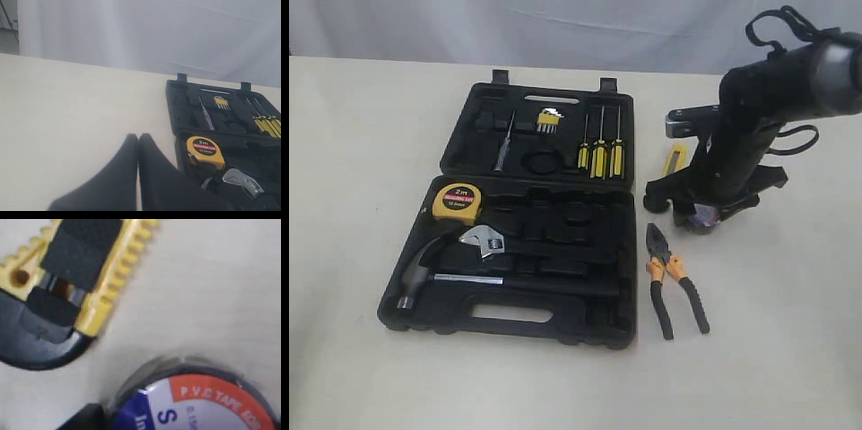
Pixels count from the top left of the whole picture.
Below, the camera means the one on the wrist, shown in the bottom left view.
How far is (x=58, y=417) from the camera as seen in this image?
4.98 inches

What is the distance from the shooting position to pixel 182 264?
118mm

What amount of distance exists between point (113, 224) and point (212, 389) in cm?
5.0

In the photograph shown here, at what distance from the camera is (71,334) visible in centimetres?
11.1

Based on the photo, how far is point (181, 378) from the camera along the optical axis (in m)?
0.10

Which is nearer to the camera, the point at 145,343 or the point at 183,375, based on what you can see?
the point at 183,375

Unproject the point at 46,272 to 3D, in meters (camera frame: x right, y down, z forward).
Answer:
(-0.024, -0.014, 0.107)

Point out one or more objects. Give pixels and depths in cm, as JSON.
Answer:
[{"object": "yellow-black utility knife", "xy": [77, 248], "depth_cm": 10.6}]

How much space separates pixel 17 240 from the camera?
4.78 inches

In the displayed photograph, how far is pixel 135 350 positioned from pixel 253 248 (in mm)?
47

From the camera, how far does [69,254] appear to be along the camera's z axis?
0.349 ft

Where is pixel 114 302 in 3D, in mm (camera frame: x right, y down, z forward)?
(-8, -6, 121)

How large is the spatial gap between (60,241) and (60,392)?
47 millimetres

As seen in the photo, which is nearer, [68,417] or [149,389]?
[149,389]

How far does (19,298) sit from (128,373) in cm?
3.8

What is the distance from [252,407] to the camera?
0.10 meters

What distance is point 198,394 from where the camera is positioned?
102 millimetres
